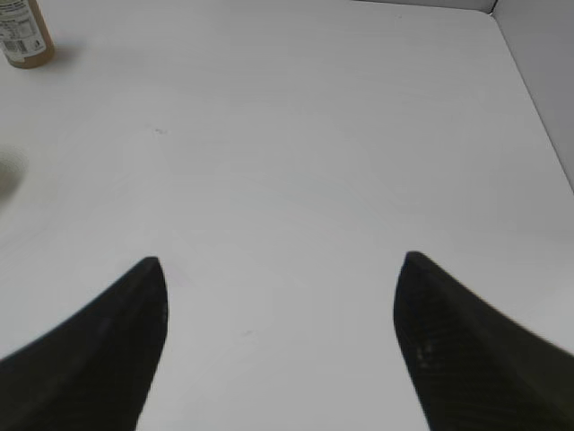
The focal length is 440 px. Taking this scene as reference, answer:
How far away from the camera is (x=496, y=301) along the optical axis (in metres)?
0.346

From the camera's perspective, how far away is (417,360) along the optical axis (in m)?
0.108

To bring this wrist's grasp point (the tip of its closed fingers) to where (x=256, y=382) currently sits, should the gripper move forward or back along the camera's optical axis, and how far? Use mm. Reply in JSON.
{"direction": "forward", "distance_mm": 178}

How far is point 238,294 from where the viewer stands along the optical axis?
33.7cm

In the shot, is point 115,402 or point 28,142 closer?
point 115,402

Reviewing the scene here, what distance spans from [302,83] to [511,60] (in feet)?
0.874

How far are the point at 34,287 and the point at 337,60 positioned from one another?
392mm

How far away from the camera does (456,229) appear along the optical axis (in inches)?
15.18

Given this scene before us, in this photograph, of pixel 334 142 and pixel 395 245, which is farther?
pixel 334 142

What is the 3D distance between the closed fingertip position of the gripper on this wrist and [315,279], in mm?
231

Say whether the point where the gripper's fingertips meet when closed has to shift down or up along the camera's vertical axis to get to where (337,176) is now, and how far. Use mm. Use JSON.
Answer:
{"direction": "up", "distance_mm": 47}

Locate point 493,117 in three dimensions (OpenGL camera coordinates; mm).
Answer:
(221, 89, -479)

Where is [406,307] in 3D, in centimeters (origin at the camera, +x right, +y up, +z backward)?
(3.0, -2.8, -11.4)

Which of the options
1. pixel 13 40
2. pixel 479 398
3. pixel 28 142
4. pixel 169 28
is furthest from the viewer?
pixel 169 28

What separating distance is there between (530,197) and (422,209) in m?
0.106

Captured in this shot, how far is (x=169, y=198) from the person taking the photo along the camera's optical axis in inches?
15.26

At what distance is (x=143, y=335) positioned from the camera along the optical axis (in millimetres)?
101

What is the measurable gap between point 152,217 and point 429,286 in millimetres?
311

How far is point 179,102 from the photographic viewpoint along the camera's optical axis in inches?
18.25

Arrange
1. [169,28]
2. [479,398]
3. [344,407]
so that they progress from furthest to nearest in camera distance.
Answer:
1. [169,28]
2. [344,407]
3. [479,398]

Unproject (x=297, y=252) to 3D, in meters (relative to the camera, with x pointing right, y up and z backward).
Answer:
(0.007, -0.044, -0.362)

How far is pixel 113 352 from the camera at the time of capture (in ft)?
0.279

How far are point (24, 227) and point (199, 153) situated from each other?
158mm

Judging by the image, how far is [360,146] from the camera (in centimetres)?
44.1

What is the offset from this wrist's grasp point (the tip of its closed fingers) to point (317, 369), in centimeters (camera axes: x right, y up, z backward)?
(2.1, -9.3, -18.6)

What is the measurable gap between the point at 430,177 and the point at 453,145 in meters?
0.055

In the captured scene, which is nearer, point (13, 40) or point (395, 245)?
point (395, 245)
